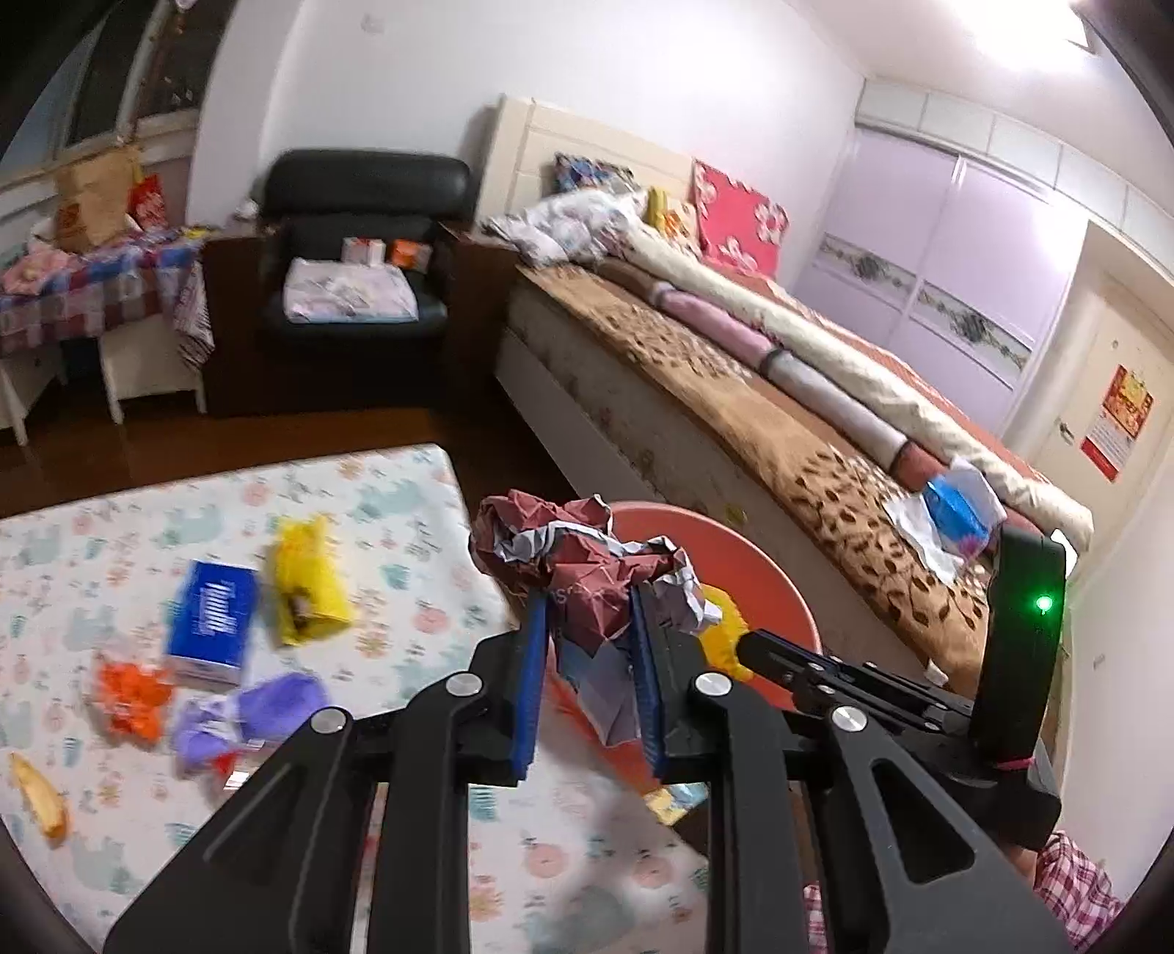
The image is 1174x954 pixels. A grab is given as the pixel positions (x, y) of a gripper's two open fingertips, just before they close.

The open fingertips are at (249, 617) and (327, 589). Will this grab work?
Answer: No

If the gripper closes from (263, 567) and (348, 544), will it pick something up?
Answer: Yes

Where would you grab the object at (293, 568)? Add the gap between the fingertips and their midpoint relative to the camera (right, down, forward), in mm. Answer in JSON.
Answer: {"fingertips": [[273, 549], [305, 646]], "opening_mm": 87, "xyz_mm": [-199, 72, 243]}

